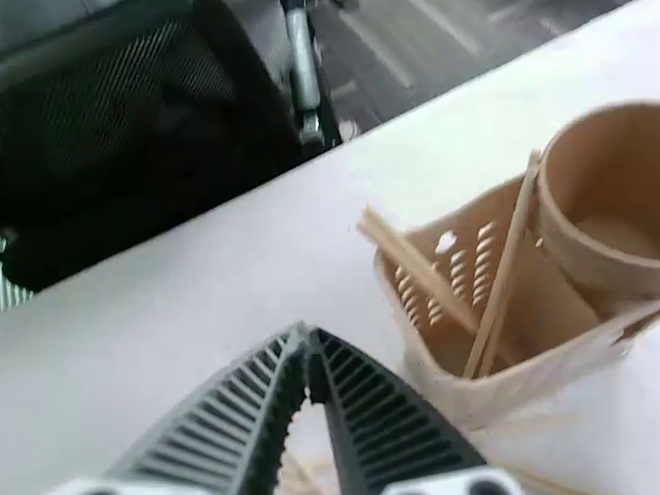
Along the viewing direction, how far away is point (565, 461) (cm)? 28.5
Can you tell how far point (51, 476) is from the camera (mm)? 328
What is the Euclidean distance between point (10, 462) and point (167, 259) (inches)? 6.9
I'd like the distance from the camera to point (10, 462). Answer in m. 0.334
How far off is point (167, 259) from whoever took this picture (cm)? 37.1
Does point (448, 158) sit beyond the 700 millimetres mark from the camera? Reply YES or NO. NO
